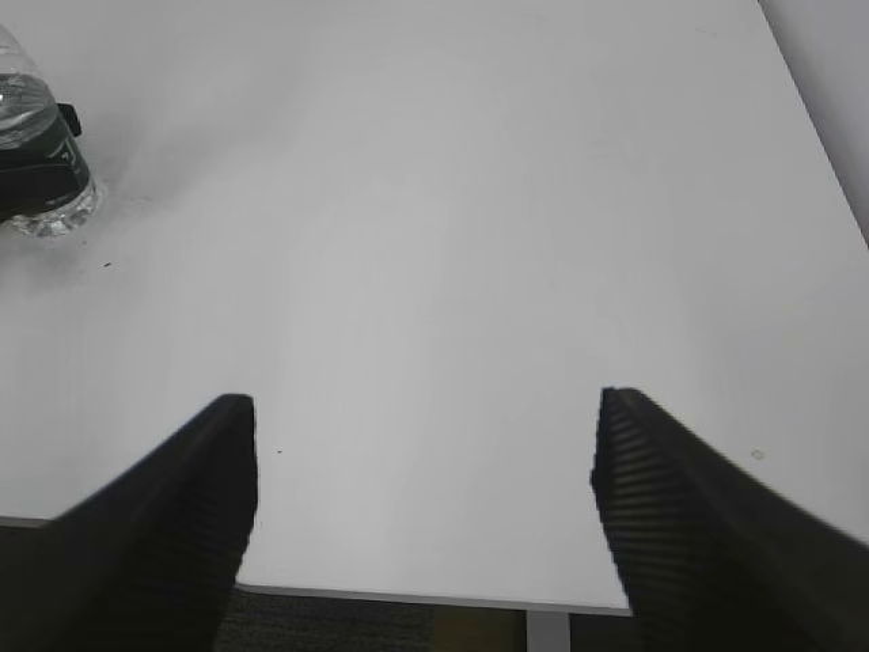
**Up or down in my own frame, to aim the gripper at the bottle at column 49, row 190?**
You'd move down.

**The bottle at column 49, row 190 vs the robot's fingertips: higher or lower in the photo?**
In the photo, the bottle at column 49, row 190 appears higher than the robot's fingertips.

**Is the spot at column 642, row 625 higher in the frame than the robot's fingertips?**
No.

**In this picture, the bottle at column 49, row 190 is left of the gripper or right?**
Left for the bottle at column 49, row 190.

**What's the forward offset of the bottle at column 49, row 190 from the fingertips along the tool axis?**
Looks like 30.0 cm.

